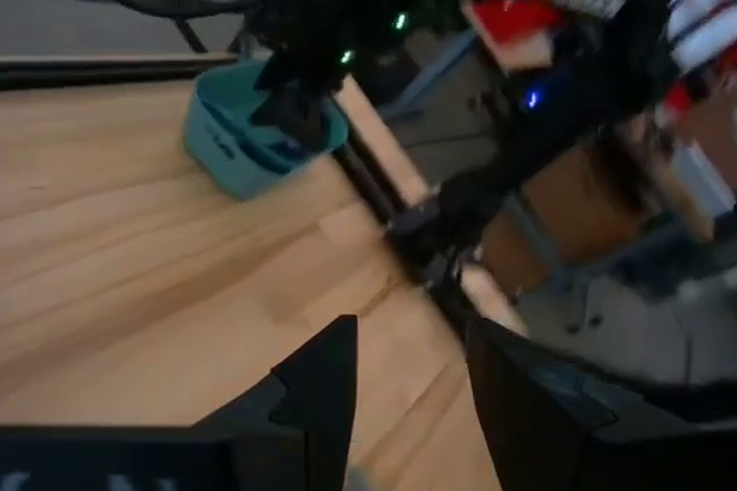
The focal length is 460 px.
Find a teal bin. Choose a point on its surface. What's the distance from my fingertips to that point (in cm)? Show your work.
Where the fingertips would meet: at (416, 340), depth ≈ 11.0 cm
Teal bin: at (246, 153), depth ≈ 51.5 cm
Ahead = object depth − fingertip depth = 51.5 − 11.0 = 40.5 cm
Right of the fingertips ≈ -15.3 cm
Down from the fingertips ≈ -13.8 cm
Total distance = √(ahead² + right² + down²) = √(40.5² + (-15.3)² + (-13.8)²) = 45.4 cm
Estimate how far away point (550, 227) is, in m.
2.24
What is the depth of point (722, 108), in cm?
203.2
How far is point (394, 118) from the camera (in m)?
2.68
